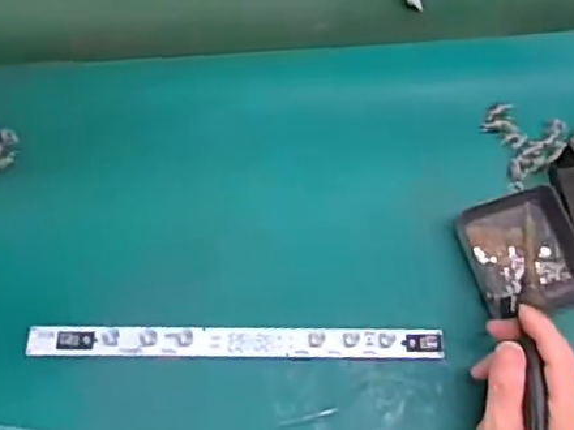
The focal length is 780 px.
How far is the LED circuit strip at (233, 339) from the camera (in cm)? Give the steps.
Opposite edges: (28, 339), (444, 344)
Real size ≈ 29.5 cm
Apparent size = √((444 − 28)² + (344 − 339)²) = 416 px
Distance = focal length × real size ÷ apparent size = 780 × 29.5 ÷ 416 = 55.3 cm
